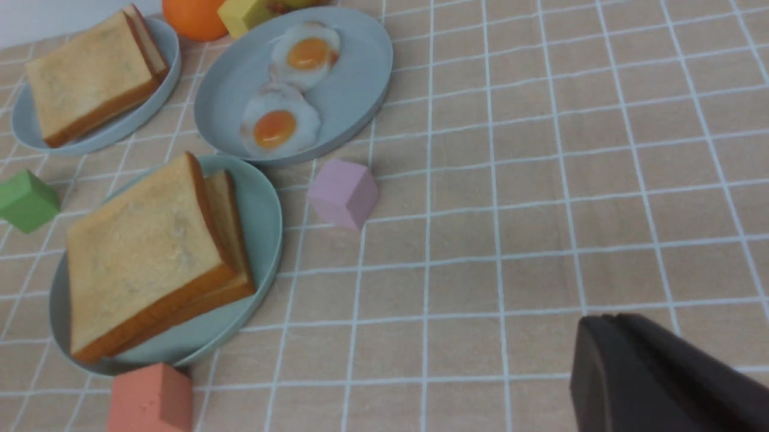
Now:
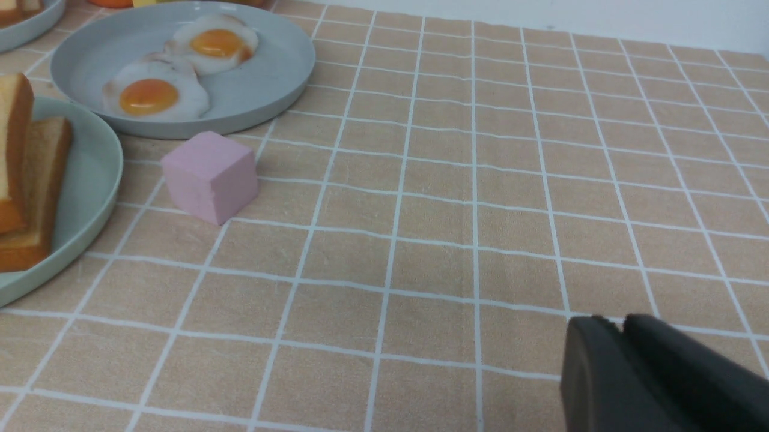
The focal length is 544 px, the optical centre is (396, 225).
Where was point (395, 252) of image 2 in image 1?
[498, 221]
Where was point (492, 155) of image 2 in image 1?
[570, 99]
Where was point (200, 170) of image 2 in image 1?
[335, 197]
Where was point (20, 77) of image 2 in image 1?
[188, 154]
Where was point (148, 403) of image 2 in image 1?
[352, 378]
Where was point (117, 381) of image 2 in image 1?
[329, 366]
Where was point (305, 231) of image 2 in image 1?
[424, 220]
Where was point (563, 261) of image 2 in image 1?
[649, 195]
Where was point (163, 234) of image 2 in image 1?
[322, 247]
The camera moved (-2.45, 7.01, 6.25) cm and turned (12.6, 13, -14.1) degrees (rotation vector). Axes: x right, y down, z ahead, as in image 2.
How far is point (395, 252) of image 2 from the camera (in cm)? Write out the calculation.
Same point in image 1: (498, 221)
Lens distortion: small
Without the rotation = (498, 221) rotated by (-12.6, -13, 14.1) degrees = (358, 351)
Shift in y = 351 - 252 = 99 px
Pixels from centre = 351 - 225 = 126 px
Depth = (focal length * move down - pixels from centre * move ahead) / shift = (544 * 7.01 - 126 * 6.25) / 99 = (3813.44 - 787.5) / 99 = 3025.94 / 99 = 30.6 cm
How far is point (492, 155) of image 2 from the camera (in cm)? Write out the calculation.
Same point in image 1: (570, 99)
Lens distortion: small
Without the rotation = (570, 99) rotated by (-12.6, -13, 14.1) degrees = (449, 251)
Shift in y = 251 - 155 = 96 px
Pixels from centre = 251 - 225 = 26 px
Depth = (focal length * move down - pixels from centre * move ahead) / shift = (544 * 7.01 - 26 * 6.25) / 96 = (3813.44 - 162.5) / 96 = 3650.94 / 96 = 38.0 cm
